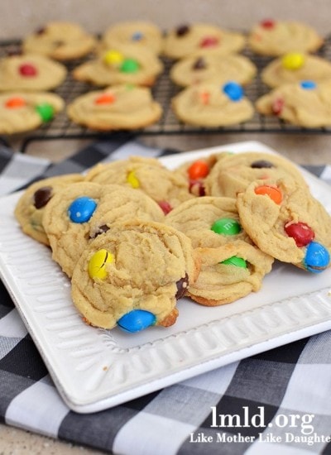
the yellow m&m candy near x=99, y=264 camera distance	38.0 cm.
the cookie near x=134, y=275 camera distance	37.8 cm.
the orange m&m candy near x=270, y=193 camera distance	41.1 cm.
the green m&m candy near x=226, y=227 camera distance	40.6 cm.
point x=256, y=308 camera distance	38.8 cm.
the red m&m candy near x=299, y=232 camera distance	40.0 cm.
